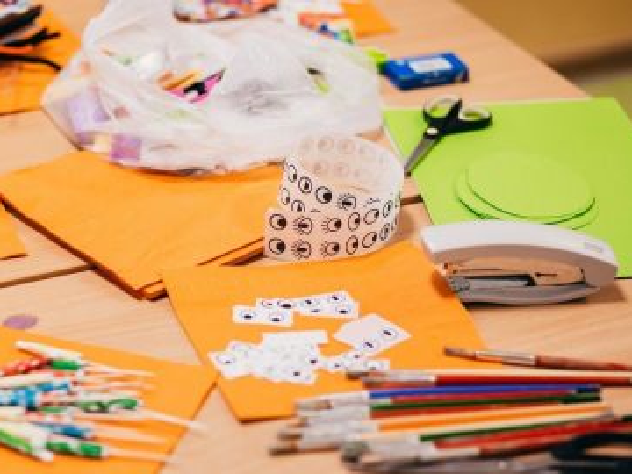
<question>Estimate how far the white stapler at (518, 262) lies from the green craft paper at (502, 215) in the physical scene. Report lengths in m. Digits only.</question>
<answer>0.079</answer>
<question>How far off is the green craft paper at (502, 215) from whoever took this picture in m? Digits only.</question>
<answer>1.094</answer>
<question>How far does the orange construction paper at (359, 278) lie from the point of view of this shot in m? Digits only.</question>
<answer>1.036</answer>
<question>Looking at this photo, what's the depth of the white stapler in m? Digits only.</question>
<answer>1.023</answer>
<question>Between the eye sticker roll and the green-handled scissors at (446, 123), which is nearer the lens?</question>
<answer>eye sticker roll</answer>
<question>How much distance lies between pixel (290, 85) and the green-handled scissors at (446, 123), point to point in m? Digits only.</question>
<answer>0.133</answer>
<question>Can you tell how far pixel (388, 248) is from the camera in m? Digits only.</question>
<answer>1.068</answer>
<question>Let me know the depth of pixel (434, 179). Report lengths in m. Digits only.</question>
<answer>1.145</answer>
